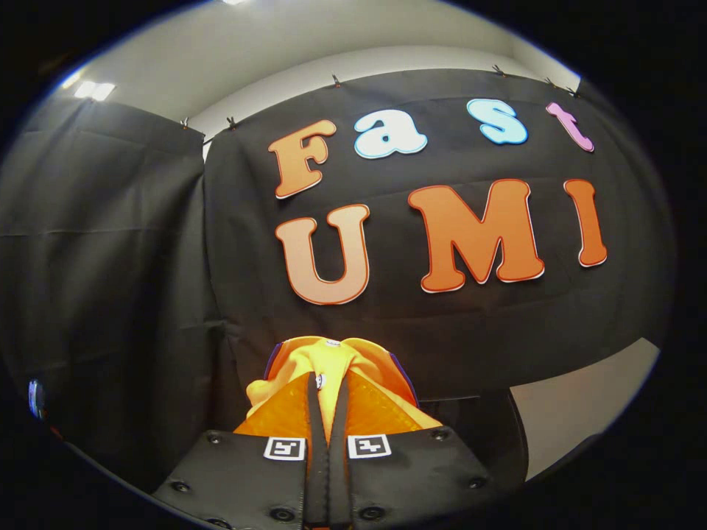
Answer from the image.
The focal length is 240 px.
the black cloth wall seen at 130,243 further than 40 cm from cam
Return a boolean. true
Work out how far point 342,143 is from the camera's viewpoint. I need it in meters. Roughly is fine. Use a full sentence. The camera is separated from point 342,143 by 0.75 m.
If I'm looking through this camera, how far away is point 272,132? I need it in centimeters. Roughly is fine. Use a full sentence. From where the picture was taken, point 272,132 is about 86 cm away.
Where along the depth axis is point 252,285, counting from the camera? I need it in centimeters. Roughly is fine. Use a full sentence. From where the picture was taken, point 252,285 is about 82 cm away.
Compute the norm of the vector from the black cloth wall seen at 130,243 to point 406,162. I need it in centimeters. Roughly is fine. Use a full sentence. distance from the black cloth wall seen at 130,243 to point 406,162 is roughly 91 cm
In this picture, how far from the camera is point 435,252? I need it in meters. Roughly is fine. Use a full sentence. Seen from the camera, point 435,252 lies at a depth of 0.64 m.
